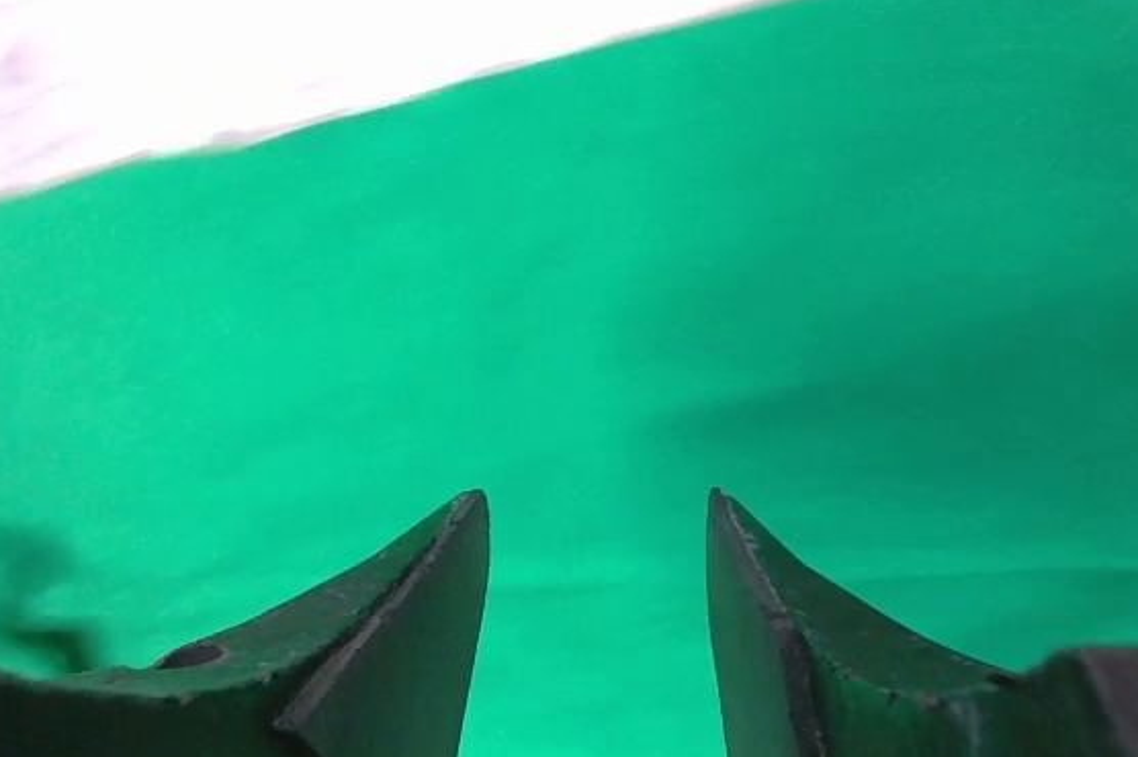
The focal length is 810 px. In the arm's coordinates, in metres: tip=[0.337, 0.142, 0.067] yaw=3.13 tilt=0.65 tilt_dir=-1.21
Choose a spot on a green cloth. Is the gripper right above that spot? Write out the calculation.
Green cloth: at (606, 275)
Spot straight below the gripper: (663, 432)
Error right in the picture: about -0.014 m
Error up in the picture: about 0.038 m
Picture right, in the arm's axes = (cos(yaw), sin(yaw)) = (cos(3.13), sin(3.13)) = (-1.000, 0.012)
Picture up, in the arm's axes = (-sin(yaw), cos(yaw)) = (-0.012, -1.000)
Move = error right * picture right + error up * picture up = -0.014 * (-1.000, 0.012) + 0.038 * (-0.012, -1.000) = (0.014, -0.038) m
Goal = tip + move = (0.337, 0.142) + (0.014, -0.038) = (0.351, 0.104) m
Distance to move = sqrt(0.014^2 + (-0.038)^2) = 0.040 m
Lined up (within 0.02 m)? 0.040 >= 0.02, so no
